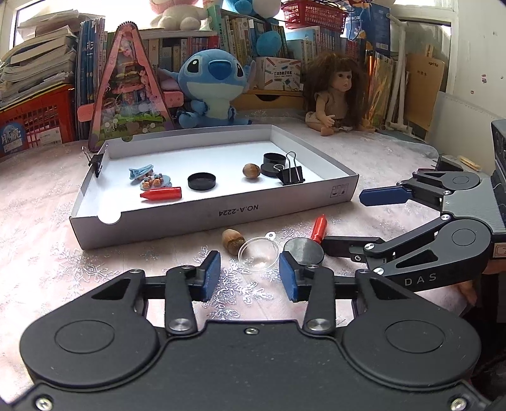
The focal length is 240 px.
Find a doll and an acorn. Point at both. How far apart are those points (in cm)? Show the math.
Doll: at (338, 95), depth ≈ 56.3 cm
Acorn: at (232, 242), depth ≈ 18.1 cm
Difference across the image ≈ 40.1 cm
Depth difference = 56.3 - 18.1 = 38.2 cm
Straight-line distance = √(difference across the image² + depth difference²) = √(40.1² + 38.2²) = 55.4 cm
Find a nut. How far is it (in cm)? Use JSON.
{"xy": [251, 171], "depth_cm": 28.9}
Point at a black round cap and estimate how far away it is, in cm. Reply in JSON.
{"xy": [304, 251], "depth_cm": 17.1}
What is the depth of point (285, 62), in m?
0.57
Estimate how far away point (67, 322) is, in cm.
4.7
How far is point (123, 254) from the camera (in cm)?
16.9
